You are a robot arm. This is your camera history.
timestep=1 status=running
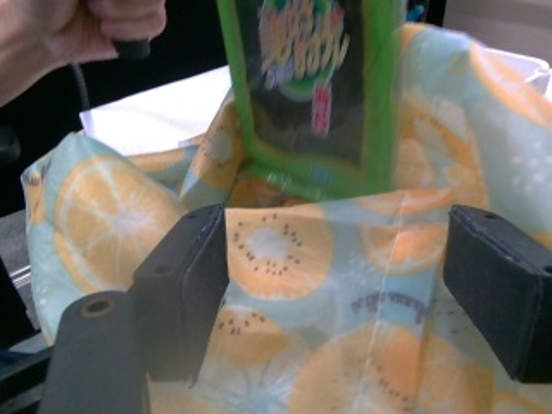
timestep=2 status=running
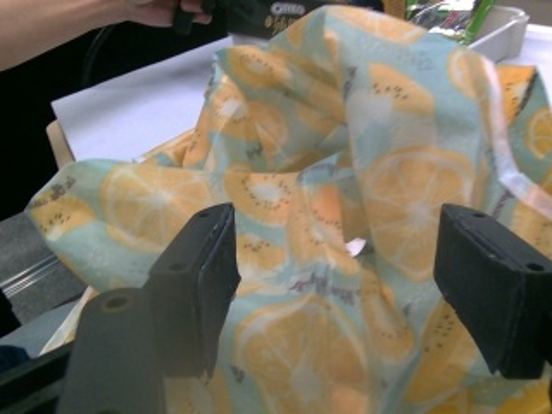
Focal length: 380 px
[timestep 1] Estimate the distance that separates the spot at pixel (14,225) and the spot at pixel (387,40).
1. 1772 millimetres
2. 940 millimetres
1

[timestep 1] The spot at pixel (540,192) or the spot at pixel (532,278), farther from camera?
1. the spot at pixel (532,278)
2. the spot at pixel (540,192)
2

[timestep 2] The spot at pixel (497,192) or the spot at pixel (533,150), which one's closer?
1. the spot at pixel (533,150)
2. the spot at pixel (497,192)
2

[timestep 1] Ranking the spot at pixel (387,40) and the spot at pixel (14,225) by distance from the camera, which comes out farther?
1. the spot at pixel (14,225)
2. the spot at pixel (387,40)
1

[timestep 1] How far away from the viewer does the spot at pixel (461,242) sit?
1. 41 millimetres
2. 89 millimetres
2

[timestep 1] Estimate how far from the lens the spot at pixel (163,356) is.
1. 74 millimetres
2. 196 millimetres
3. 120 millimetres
1

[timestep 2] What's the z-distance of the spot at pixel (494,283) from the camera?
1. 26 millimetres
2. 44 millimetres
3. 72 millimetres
3

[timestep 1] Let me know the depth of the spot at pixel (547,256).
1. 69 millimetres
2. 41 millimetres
1

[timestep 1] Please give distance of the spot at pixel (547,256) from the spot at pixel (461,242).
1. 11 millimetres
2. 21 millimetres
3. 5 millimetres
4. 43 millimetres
2

